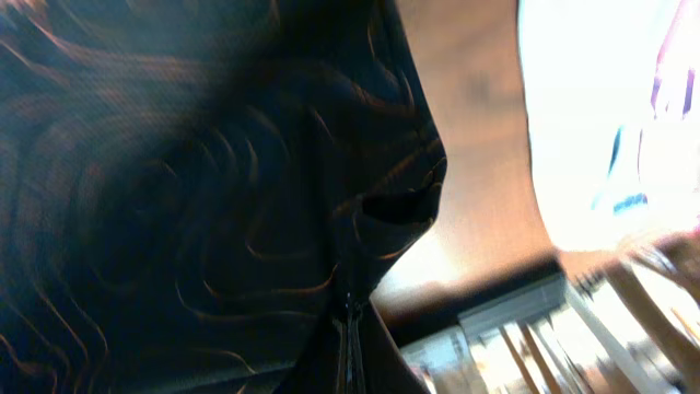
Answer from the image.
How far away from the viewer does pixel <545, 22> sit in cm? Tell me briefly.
Somewhere near 17.1 cm.
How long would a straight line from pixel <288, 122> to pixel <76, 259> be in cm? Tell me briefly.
About 15.2 cm apart.
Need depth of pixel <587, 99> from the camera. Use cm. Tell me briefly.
About 20.0 cm from the camera.
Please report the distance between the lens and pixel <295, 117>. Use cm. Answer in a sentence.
It's roughly 18.1 cm from the lens.
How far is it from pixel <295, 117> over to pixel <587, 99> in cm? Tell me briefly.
Around 16.4 cm.
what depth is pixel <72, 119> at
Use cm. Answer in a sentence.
It's roughly 16.1 cm from the lens.
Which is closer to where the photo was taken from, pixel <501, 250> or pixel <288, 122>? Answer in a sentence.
That's pixel <288, 122>.
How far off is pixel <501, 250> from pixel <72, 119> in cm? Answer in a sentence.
It comes to 29.4 cm.
